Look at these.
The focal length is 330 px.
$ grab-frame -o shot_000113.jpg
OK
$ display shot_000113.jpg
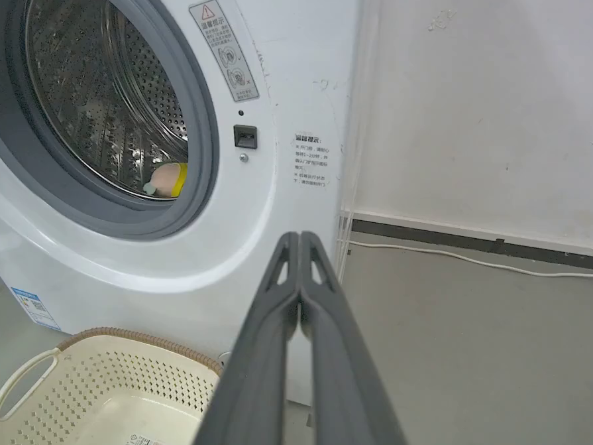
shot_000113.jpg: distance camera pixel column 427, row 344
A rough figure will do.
Maybe 0.67 m.
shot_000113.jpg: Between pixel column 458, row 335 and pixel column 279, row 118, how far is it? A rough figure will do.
Around 0.64 m.
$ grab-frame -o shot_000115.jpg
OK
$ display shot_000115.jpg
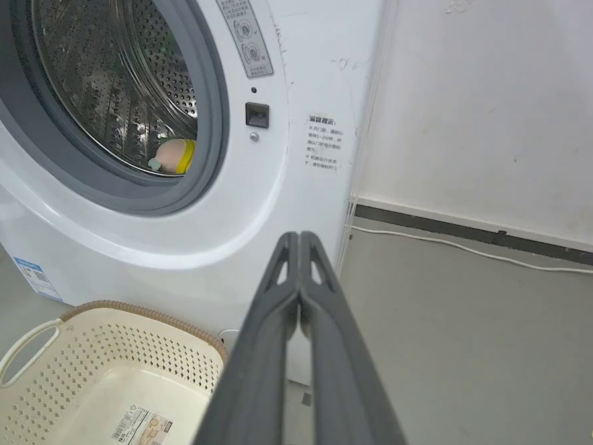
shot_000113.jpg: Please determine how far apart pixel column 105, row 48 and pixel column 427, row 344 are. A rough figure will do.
~0.82 m
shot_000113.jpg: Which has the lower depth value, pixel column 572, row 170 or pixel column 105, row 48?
Pixel column 105, row 48 is nearer the lens.
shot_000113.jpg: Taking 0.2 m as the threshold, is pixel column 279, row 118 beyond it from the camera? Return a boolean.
True
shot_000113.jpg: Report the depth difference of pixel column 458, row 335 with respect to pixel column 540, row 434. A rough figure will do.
Looks like 0.15 m.
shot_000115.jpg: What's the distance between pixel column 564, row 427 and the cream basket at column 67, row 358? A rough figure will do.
About 0.84 m.
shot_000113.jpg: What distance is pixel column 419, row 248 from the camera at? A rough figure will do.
Its depth is about 0.89 m.
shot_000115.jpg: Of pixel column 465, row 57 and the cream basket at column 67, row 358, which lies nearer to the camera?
The nearer one is the cream basket at column 67, row 358.
